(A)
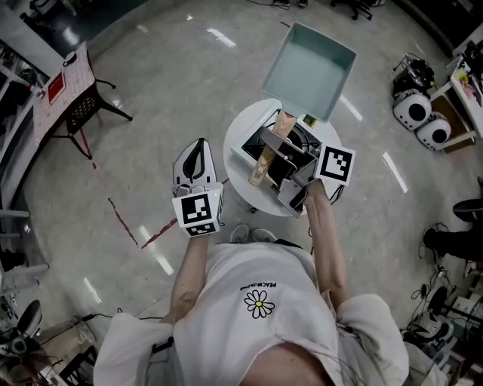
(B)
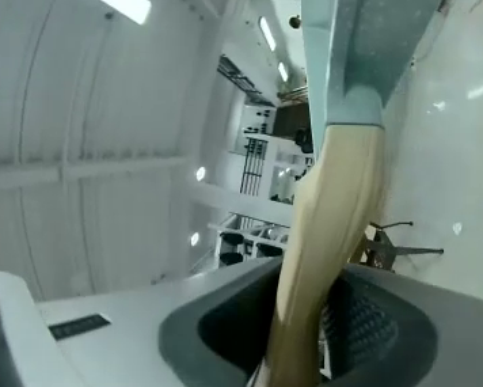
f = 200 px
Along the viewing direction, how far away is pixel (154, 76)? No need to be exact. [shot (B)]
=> 2.1m.
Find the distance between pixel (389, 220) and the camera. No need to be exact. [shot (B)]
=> 1.9m.
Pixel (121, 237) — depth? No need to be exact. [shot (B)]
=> 2.3m.
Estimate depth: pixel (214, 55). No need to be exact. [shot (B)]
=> 2.5m.
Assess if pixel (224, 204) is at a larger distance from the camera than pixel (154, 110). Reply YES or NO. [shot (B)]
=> YES.
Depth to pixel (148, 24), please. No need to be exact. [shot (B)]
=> 1.7m.
